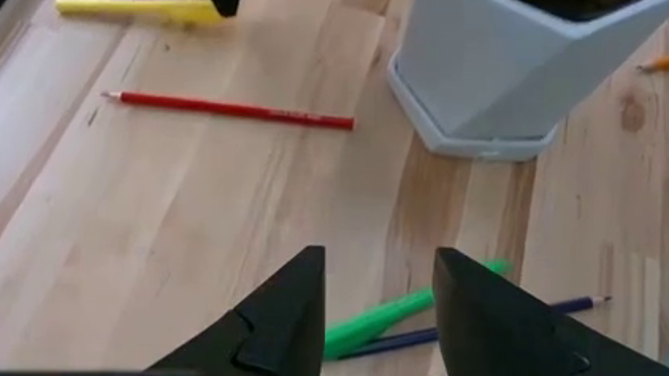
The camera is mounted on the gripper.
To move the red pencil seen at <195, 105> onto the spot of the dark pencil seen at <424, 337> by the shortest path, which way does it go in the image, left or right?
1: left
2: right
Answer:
2
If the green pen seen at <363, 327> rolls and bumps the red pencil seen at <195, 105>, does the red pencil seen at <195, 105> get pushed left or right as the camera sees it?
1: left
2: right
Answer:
1
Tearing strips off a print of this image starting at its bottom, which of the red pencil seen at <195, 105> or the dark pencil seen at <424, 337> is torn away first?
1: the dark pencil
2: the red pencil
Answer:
1
